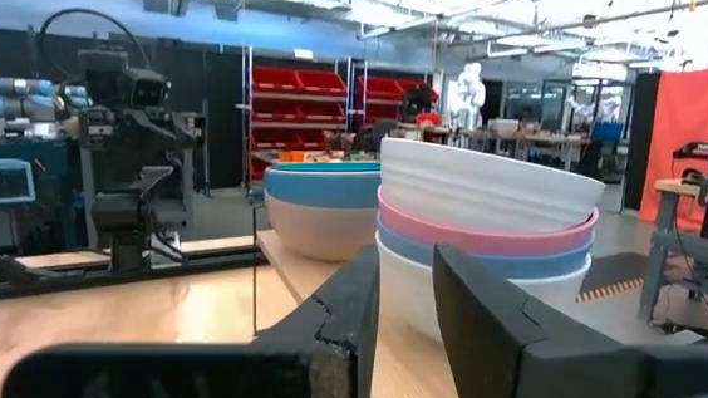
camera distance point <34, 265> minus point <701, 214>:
-1720 millimeters
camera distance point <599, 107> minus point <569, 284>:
5215 millimeters
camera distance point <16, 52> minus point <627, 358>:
3682 millimeters
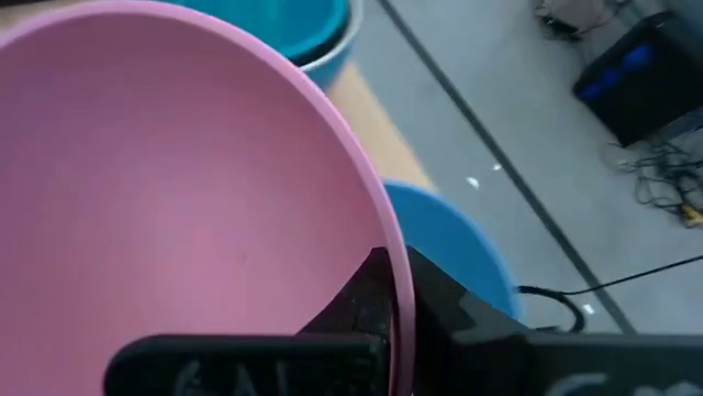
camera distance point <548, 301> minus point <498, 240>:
-201 millimeters
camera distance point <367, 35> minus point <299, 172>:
1713 millimeters
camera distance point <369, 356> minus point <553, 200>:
-1632 millimeters
